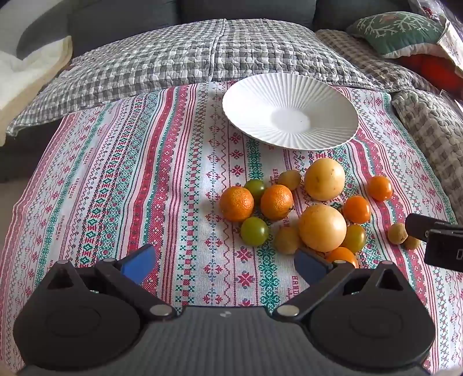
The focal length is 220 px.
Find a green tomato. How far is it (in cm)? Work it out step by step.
Location: (254, 230)
Endpoints: (243, 221), (264, 242)
Size in pixels = √((264 − 243)² + (242 − 221)²) = 30 px
Actual size ≈ 2.9 cm
Distance = focal length × actual size / size in pixels = 220 × 2.9 / 30 = 21.3 cm
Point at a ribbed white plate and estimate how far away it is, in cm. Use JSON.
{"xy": [285, 110], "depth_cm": 33.3}
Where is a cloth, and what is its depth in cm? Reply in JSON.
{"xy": [130, 173], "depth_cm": 28.8}
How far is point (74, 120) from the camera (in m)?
0.410
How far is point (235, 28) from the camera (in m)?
0.555
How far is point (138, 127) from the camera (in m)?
0.346
